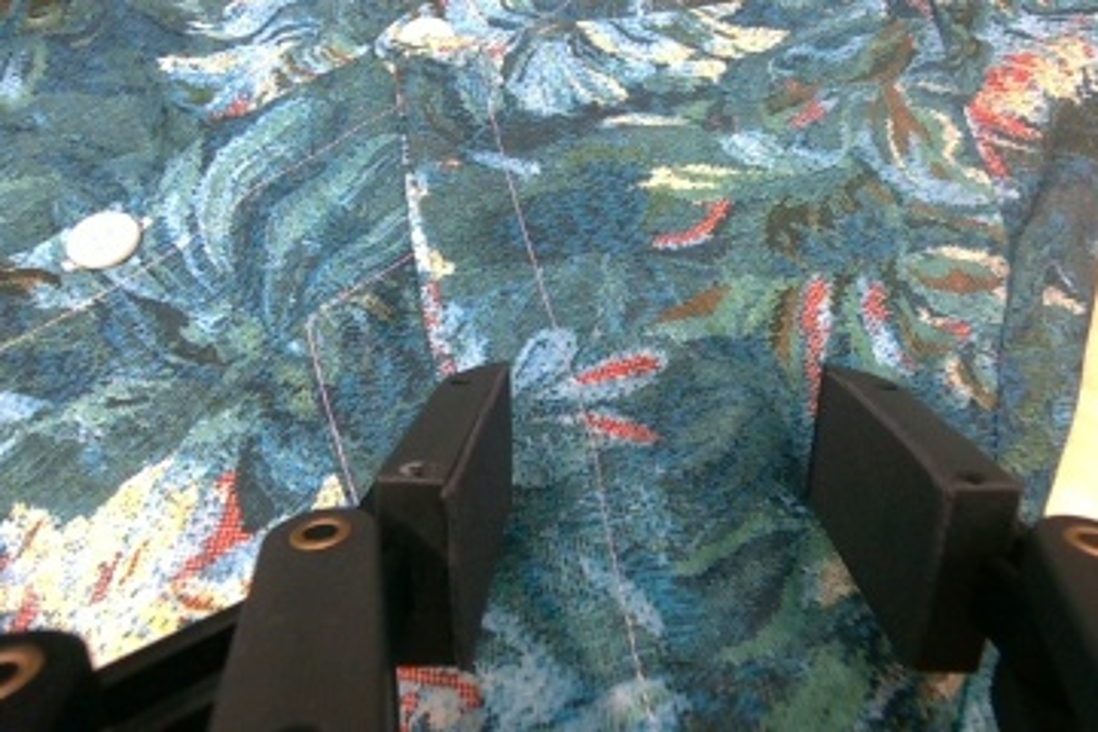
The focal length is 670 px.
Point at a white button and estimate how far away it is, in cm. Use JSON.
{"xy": [102, 239], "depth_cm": 11.4}
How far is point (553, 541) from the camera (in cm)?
9.0
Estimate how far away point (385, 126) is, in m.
0.128
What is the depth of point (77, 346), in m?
0.103
